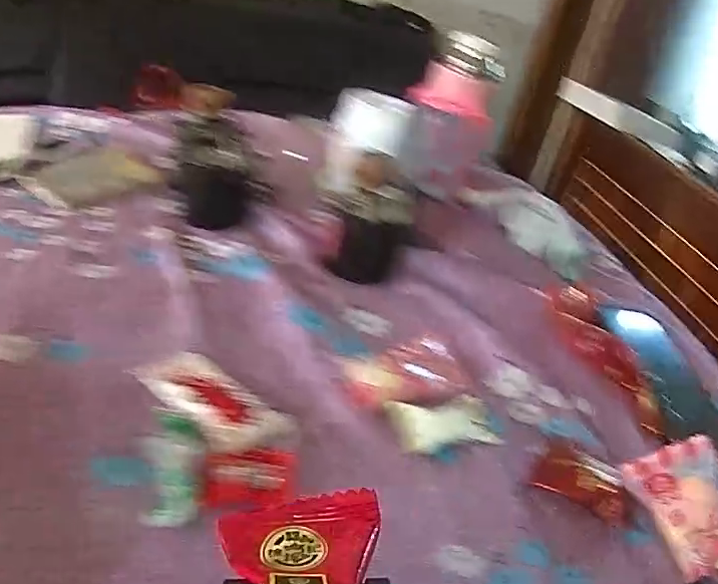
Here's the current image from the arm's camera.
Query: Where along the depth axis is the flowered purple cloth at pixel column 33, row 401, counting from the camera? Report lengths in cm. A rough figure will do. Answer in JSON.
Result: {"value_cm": 27}
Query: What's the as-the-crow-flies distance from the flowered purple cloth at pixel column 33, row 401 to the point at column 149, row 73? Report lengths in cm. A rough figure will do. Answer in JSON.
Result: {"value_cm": 102}
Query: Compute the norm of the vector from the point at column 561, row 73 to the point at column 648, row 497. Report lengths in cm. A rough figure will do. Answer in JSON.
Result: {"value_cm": 170}
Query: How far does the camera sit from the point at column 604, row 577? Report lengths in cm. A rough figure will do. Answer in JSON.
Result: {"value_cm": 27}
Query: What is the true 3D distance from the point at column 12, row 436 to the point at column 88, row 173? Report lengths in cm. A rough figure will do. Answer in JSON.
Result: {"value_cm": 32}
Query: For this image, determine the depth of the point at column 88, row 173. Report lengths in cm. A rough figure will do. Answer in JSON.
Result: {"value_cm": 51}
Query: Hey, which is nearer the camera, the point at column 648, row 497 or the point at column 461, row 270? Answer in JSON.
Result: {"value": "point at column 648, row 497"}
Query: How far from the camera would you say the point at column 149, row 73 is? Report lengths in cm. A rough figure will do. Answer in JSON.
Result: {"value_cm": 113}
